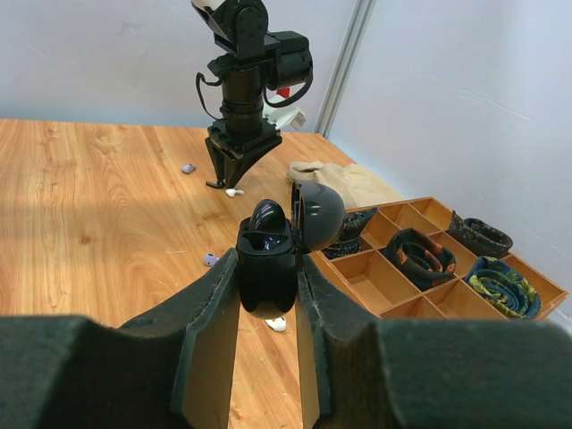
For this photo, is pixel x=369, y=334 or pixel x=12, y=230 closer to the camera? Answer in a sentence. Of pixel x=369, y=334 and pixel x=12, y=230, the shallower in depth is pixel x=369, y=334.
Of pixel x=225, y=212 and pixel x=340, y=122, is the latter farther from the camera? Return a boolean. true
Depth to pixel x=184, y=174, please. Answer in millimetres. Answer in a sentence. From the viewpoint of this photo, pixel x=184, y=174 is 594 millimeters away.
